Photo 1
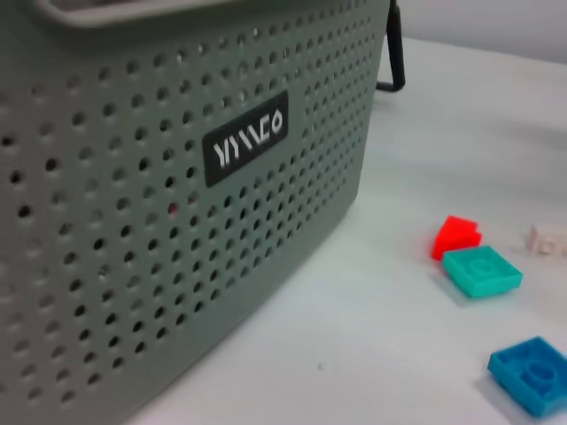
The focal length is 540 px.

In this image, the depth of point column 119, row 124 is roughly 16.1 cm.
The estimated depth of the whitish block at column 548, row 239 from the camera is 34.1 cm.
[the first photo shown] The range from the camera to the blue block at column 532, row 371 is 24.4 cm.
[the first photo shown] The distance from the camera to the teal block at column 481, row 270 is 30.8 cm.
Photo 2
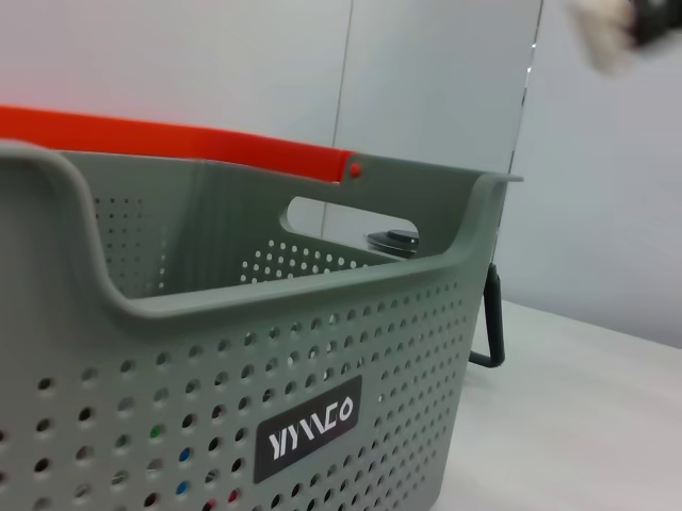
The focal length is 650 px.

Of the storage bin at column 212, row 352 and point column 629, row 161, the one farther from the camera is point column 629, row 161.
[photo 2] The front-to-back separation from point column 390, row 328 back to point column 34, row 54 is 12.6 cm.
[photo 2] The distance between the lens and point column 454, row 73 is 77.6 cm.
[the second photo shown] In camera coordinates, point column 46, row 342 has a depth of 14.4 cm.
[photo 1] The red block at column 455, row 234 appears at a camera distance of 33.4 cm.
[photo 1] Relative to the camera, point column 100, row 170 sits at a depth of 16.1 cm.
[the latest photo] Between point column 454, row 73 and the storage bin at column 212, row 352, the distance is 66.7 cm.
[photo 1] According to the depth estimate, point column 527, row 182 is 43.7 cm from the camera.
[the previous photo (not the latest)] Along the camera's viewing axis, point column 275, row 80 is 22.2 cm out.
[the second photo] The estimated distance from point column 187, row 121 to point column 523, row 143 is 59.2 cm.
